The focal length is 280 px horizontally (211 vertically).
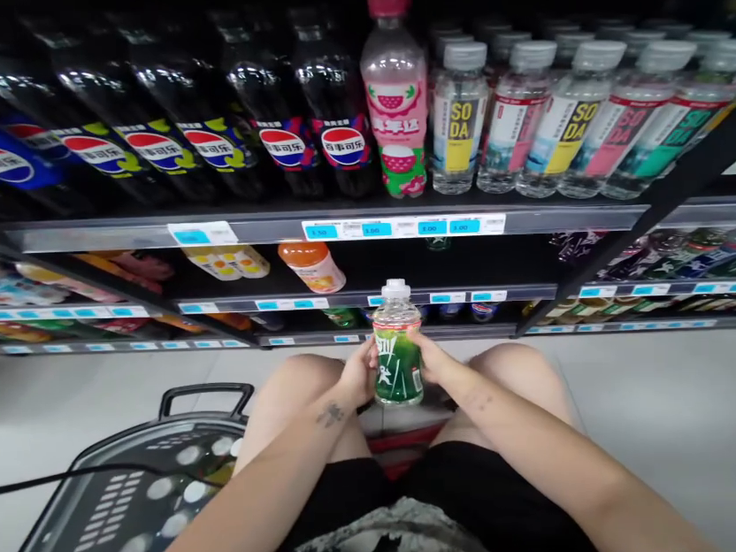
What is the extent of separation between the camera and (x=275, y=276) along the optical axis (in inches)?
31.57

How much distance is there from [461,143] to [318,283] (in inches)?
16.73

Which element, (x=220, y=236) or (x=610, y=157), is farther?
(x=220, y=236)

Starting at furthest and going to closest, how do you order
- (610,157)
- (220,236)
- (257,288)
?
(257,288), (220,236), (610,157)

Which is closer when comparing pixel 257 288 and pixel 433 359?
pixel 433 359

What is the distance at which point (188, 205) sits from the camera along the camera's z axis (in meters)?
0.444

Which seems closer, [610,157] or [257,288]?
[610,157]

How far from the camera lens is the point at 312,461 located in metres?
0.357

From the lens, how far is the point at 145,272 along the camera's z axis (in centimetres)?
70.3

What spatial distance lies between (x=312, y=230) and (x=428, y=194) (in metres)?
0.184

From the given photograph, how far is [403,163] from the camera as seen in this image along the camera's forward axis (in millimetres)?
333

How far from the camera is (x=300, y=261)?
0.532m

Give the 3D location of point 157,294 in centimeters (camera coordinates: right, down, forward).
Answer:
(-45.5, 5.3, 72.9)

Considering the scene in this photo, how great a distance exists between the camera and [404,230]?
15.13 inches

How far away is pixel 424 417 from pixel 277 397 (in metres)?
0.641

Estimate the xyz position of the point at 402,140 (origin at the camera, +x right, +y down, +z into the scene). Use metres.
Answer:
(0.039, -0.198, 0.301)

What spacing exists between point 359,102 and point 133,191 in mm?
334

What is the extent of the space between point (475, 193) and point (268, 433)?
535 mm

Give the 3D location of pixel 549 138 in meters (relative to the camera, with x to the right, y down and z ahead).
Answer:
(0.204, -0.206, 0.278)

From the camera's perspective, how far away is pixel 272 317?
95.1 centimetres

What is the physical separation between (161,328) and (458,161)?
111.9 cm

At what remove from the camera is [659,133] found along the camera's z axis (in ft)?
0.790

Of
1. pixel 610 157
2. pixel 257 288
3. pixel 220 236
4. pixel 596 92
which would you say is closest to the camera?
pixel 596 92
